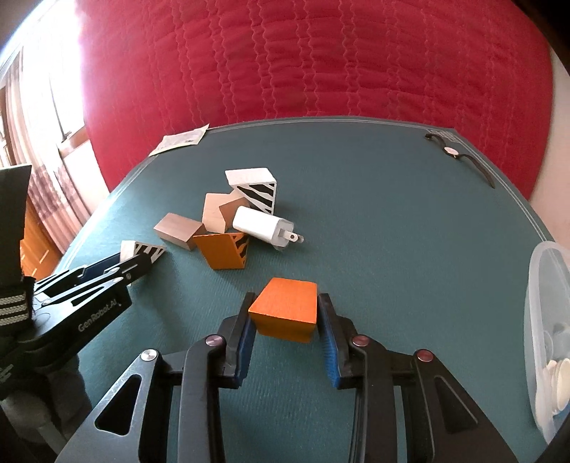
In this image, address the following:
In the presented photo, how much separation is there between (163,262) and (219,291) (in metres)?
0.076

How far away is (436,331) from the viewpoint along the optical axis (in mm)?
120

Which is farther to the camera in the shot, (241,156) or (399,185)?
(241,156)

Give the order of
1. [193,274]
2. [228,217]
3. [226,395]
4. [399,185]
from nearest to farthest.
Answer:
[226,395], [193,274], [228,217], [399,185]

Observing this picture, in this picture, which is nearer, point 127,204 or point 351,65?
point 127,204

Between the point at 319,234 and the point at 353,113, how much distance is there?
401 mm

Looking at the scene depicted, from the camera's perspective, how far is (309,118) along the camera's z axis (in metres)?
0.437

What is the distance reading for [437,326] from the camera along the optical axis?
0.123m

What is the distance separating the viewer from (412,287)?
0.148 meters

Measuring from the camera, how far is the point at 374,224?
0.647 ft

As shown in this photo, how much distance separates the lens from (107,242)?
0.760 ft

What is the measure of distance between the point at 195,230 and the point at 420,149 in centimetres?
36.6

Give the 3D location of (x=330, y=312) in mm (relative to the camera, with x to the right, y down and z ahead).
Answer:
(21, 34, 100)

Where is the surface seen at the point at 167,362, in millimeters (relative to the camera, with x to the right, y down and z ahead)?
(-46, 47, 69)

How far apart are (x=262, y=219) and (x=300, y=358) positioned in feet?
0.343

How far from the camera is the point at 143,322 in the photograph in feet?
0.494

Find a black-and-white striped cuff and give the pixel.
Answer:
(13, 303)

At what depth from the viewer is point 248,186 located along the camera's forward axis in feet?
0.600
